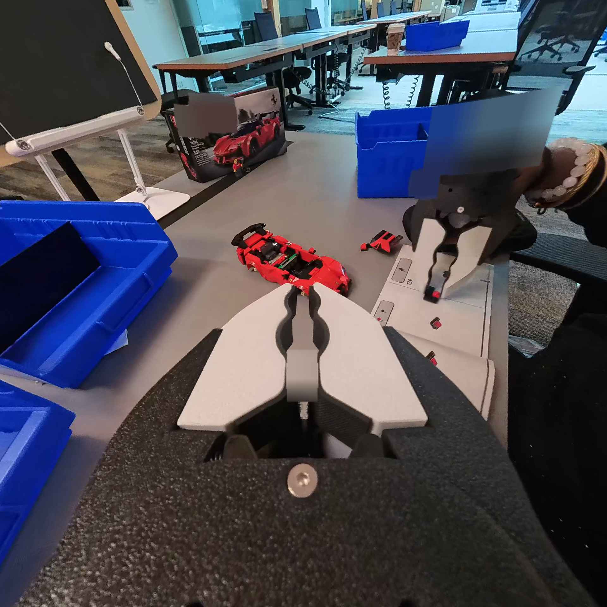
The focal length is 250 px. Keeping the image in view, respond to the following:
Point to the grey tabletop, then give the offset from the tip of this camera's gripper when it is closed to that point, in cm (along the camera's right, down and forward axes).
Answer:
(312, 197), offset (1.9, -21.5, 39.0)

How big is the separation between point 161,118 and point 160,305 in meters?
5.219

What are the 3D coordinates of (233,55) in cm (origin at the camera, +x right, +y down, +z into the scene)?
(-62.9, -221.9, 227.6)

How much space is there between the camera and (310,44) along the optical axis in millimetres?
2639

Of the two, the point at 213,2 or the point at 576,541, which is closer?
the point at 576,541

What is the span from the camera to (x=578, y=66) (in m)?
1.587

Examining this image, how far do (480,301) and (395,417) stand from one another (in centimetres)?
32.0

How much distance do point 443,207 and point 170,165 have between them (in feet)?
10.333

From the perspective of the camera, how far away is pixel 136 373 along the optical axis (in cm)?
28.2

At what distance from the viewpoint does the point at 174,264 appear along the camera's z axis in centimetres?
41.1

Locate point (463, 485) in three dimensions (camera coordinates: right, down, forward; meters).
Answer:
(0.033, 0.037, 0.052)

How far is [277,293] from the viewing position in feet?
0.385

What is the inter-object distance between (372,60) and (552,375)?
1907 millimetres

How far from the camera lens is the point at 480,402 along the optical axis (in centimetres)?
22.3

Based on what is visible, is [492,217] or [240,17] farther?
[240,17]

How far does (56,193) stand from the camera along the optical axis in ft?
7.793

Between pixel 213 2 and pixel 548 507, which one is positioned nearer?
pixel 548 507

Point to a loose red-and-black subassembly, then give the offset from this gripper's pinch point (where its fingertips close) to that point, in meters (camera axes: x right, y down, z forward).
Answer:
[381,242], offset (0.118, -0.084, 0.242)

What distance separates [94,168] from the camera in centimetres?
276.3
